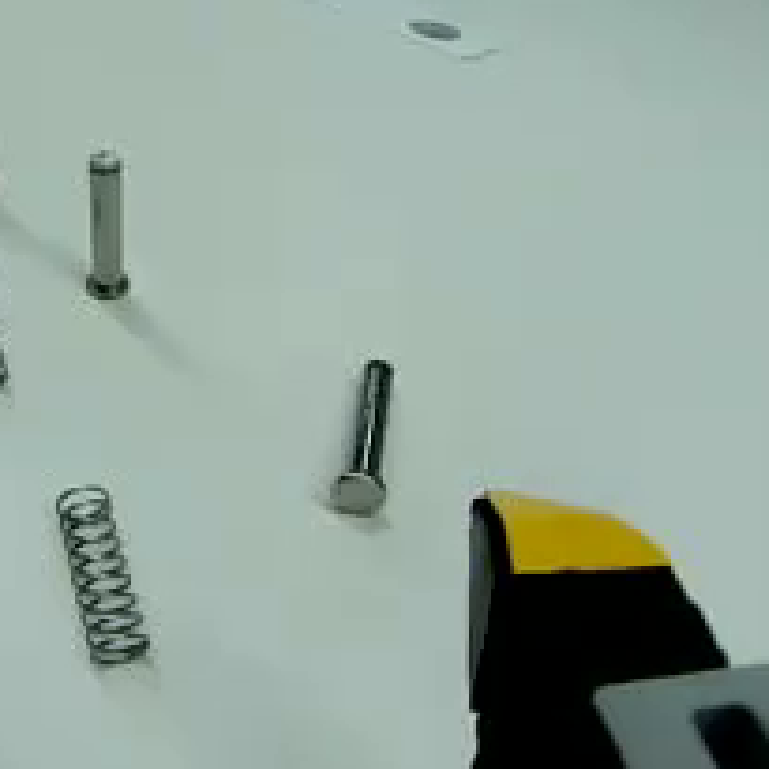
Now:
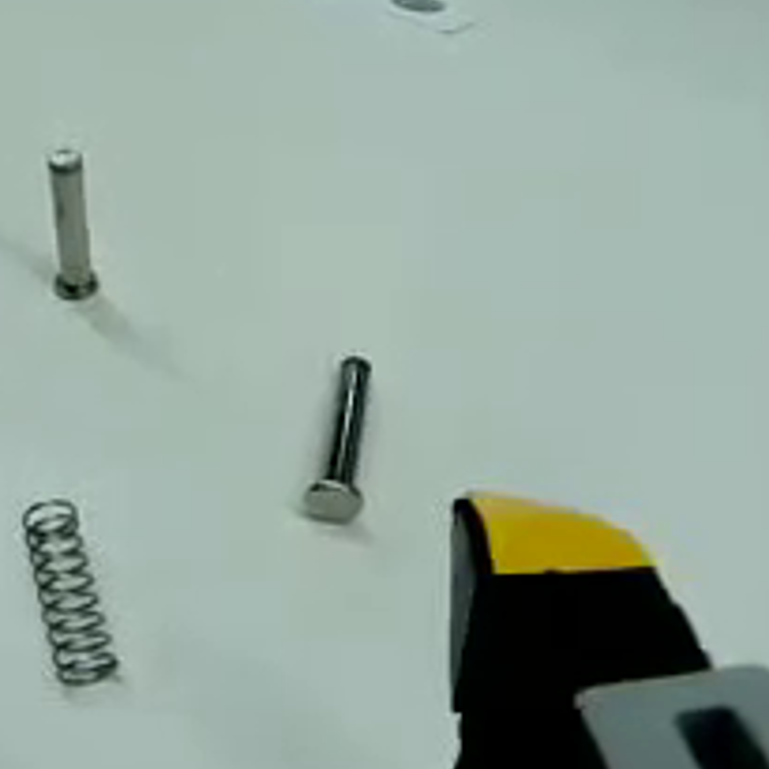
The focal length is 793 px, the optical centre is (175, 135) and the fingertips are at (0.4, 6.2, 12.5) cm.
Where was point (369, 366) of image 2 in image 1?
[391, 369]
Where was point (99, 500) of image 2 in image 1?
[126, 488]
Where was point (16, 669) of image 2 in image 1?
[46, 647]
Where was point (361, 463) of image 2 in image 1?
[385, 460]
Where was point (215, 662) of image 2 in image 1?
[239, 650]
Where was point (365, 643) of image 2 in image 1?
[386, 637]
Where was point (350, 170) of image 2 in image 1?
[370, 185]
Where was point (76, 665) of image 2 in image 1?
[109, 645]
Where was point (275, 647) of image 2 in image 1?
[299, 633]
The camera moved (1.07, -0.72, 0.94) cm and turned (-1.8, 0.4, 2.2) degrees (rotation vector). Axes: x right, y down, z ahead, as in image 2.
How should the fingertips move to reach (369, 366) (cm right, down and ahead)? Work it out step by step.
In image 1: (391, 369)
Lens distortion: significant, but it mostly cancels in the depth
Without the rotation = (391, 369) rotated by (1.8, -0.4, -2.2) degrees = (392, 334)
Disparity in y = 334 - 366 = -32 px
Pixels from centre = 334 - 135 = 199 px
Depth = (focal length * move down - pixels from centre * move ahead) / disparity = (793 * (-0.72) - 199 * 0.94) / (-32) = (-570.96 - 187.06) / (-32) = -758.02 / (-32) = 23.7 cm
Right of the camera: about 6.1 cm
Down from the camera: about 7.3 cm
Offset = (right, down, depth) - fingertips = (6.1, 7.3, 23.7) - (0.4, 6.2, 12.5) = (5.7, 1.1, 11.2) cm
Would the fingertips close on that exact spot? no
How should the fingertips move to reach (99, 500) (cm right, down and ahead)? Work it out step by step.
In image 1: (126, 488)
Lens distortion: too large to triangulate
Depth: about 21.2 cm
Right of the camera: about -2.2 cm
Down from the camera: about 10.6 cm
Offset = (right, down, depth) - fingertips = (-2.2, 10.6, 21.2) - (0.4, 6.2, 12.5) = (-2.6, 4.4, 8.7) cm
Would the fingertips close on that exact spot? no
